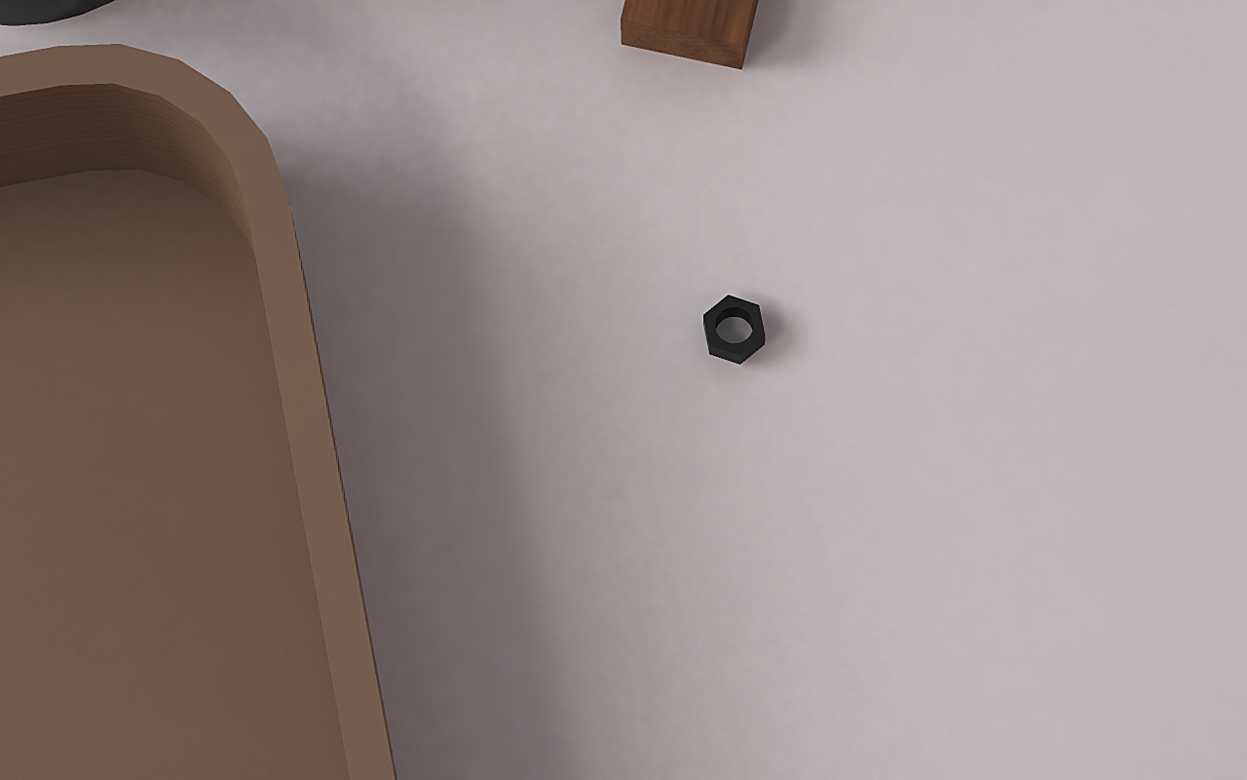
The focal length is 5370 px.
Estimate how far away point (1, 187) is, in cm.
92.1
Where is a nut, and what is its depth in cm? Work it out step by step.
Position in the image: (739, 311)
Endpoints: (727, 296), (740, 363)
Apparent size = sqrt((740 - 727)**2 + (363 - 296)**2) = 68 px
Physical size ~ 1.2 cm
Distance = focal length * physical size / apparent size = 5370 * 1.2 / 68 = 94.8 cm
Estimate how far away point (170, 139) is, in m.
0.90
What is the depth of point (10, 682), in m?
0.89
